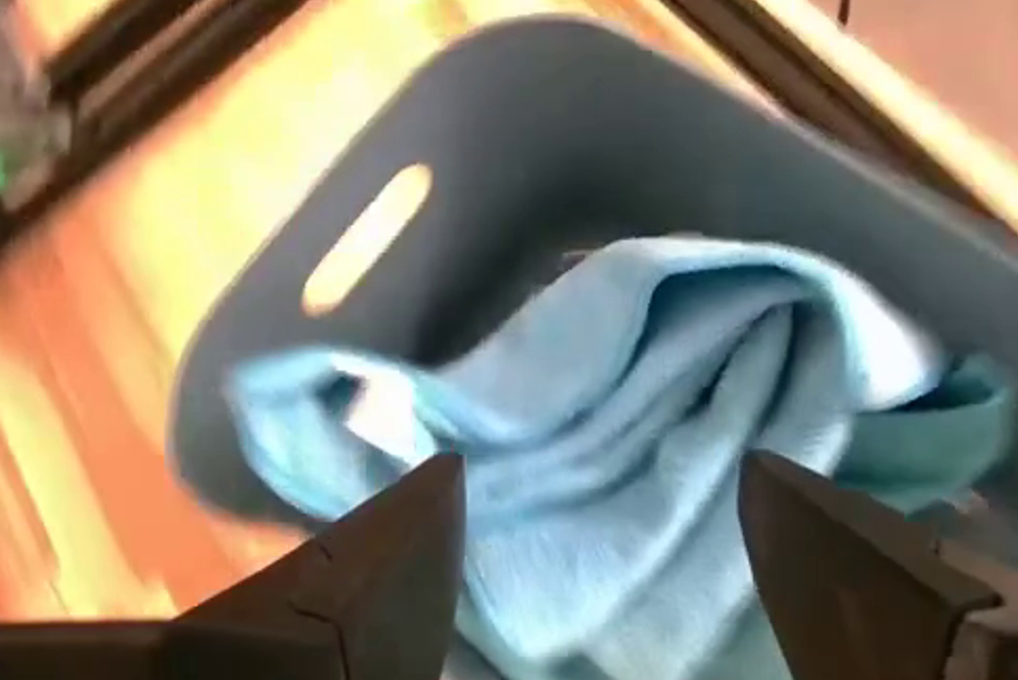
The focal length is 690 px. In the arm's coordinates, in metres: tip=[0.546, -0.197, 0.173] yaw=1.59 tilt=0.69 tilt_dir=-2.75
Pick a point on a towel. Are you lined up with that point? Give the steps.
Towel: pixel (640, 447)
Spot straight below the gripper: (669, 510)
Gap right in the image ≈ -0.008 m
Gap up in the image ≈ 0.018 m
Image right, in the arm's axes = (cos(yaw), sin(yaw)) = (cos(1.59), sin(1.59)) = (-0.019, 1.000)
Image up, in the arm's axes = (-sin(yaw), cos(yaw)) = (-1.000, -0.019)
Move = gap right × image right + gap up × image up = -0.008 × (-0.019, 1.000) + 0.018 × (-1.000, -0.019) = (-0.018, -0.008) m
Target = tip + move = (0.546, -0.197) + (-0.018, -0.008) = (0.528, -0.205) m
Distance to move = √((-0.018)² + (-0.008)²) = 0.01970 m
Lined up (within 0.02 m)? 0.01970 < 0.02, so yes
